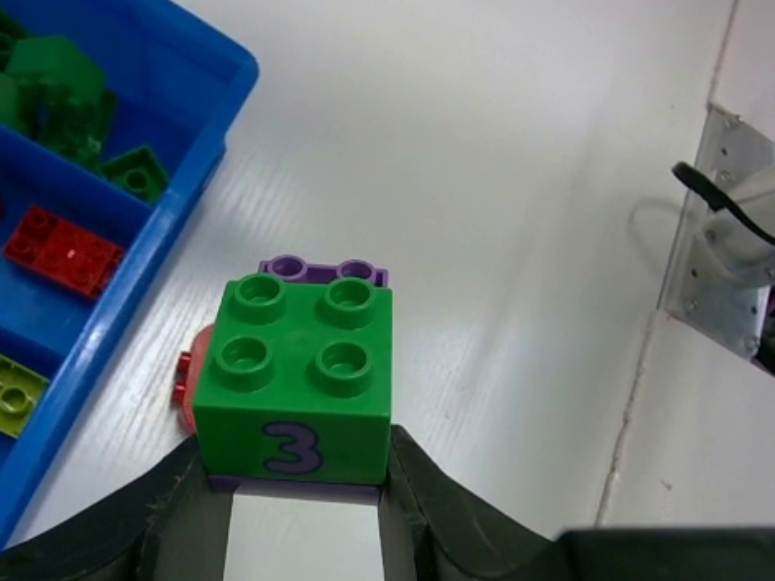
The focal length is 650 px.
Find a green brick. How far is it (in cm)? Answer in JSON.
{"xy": [291, 406], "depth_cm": 10.1}
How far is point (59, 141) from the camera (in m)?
0.338
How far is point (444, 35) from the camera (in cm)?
46.6
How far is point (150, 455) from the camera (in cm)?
34.4
